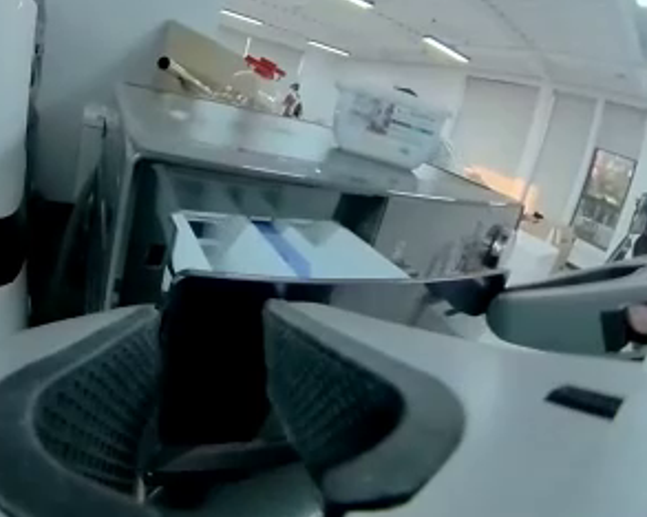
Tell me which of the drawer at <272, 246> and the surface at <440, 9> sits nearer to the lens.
drawer at <272, 246>
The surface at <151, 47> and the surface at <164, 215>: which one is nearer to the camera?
surface at <164, 215>
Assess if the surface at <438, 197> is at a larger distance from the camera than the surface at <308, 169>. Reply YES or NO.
YES
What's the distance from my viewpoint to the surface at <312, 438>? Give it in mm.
98
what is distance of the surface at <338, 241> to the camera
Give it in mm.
281
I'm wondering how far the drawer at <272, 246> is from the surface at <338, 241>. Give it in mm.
61
